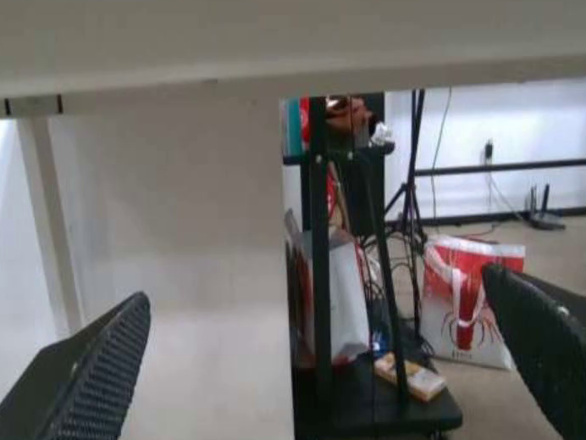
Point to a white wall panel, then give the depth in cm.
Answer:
[195, 286], 88.1 cm

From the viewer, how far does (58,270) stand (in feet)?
2.499

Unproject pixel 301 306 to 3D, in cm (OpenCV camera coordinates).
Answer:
(2.5, 19.3, 120.4)

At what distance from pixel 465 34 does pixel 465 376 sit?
123.6cm

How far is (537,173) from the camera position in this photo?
118.93 inches

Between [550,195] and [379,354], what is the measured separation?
2.424 metres

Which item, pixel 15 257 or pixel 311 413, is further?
pixel 311 413

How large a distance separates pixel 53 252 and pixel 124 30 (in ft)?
2.012

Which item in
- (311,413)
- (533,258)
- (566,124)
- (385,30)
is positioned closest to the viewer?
(385,30)

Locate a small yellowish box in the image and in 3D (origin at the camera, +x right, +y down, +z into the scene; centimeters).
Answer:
(411, 374), at (33.1, 32.3, 113.7)

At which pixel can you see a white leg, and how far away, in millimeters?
(46, 218), 740 millimeters

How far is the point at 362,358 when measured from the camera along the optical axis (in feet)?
4.156

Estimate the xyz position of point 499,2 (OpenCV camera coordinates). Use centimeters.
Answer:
(12.4, -9.7, 25.9)

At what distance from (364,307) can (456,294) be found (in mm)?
372

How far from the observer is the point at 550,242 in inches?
101.25

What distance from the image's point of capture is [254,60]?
10.47 inches

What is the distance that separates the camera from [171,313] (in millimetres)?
890

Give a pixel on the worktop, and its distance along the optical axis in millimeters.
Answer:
[279, 32], 263 millimeters

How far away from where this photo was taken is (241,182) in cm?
85.0

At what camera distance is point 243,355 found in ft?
2.992

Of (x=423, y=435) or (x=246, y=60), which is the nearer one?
(x=246, y=60)

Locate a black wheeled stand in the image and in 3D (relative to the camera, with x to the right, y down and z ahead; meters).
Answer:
[372, 396], at (0.215, 0.359, 1.101)
